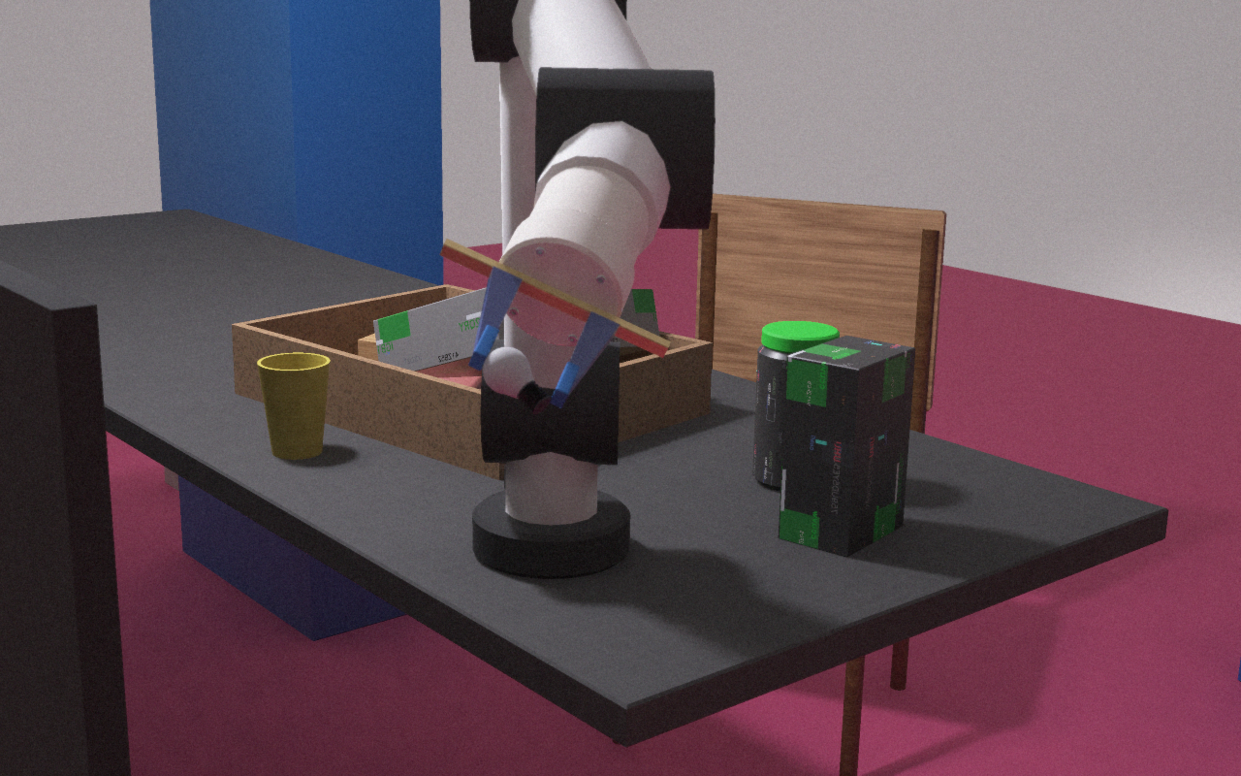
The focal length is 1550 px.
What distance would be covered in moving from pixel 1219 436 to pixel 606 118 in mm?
3802

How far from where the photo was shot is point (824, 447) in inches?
47.50

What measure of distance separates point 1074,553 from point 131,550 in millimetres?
2504

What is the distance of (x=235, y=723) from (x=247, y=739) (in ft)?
0.213

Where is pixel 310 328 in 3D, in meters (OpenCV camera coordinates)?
(-0.335, -0.065, 1.679)

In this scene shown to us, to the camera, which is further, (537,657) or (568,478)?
(568,478)

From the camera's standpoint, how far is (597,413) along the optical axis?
1139mm

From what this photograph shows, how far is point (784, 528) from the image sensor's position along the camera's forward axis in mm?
1245

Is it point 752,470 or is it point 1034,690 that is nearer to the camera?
point 752,470

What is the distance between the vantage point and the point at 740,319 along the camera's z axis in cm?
269.8

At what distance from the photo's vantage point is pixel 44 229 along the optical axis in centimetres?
256.8

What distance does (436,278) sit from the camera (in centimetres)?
288.8

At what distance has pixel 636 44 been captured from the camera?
0.957 m

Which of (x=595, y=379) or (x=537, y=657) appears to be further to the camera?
(x=595, y=379)

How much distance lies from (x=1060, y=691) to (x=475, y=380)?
5.094ft

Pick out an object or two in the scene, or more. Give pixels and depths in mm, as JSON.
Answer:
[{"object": "box", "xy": [845, 443], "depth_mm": 1194}]

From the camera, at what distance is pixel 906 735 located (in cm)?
258.3

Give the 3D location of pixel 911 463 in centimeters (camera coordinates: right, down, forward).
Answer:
(27.2, 7.0, 144.8)
